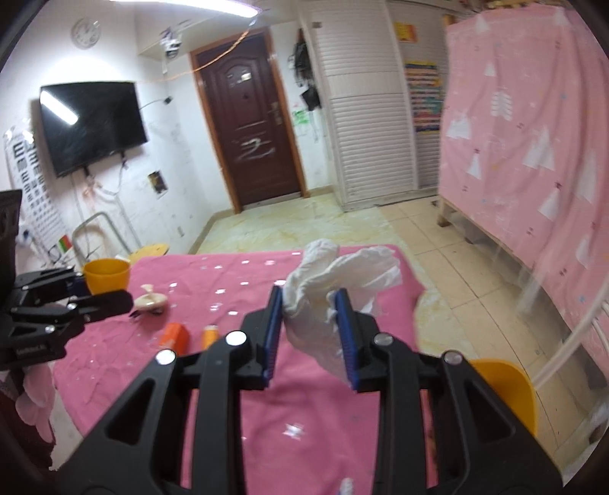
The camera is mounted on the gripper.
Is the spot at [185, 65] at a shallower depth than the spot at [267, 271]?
no
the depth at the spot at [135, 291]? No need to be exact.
36 cm
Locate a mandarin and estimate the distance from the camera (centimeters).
I can't tell, because I don't see any mandarin.
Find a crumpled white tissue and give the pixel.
[335, 281]
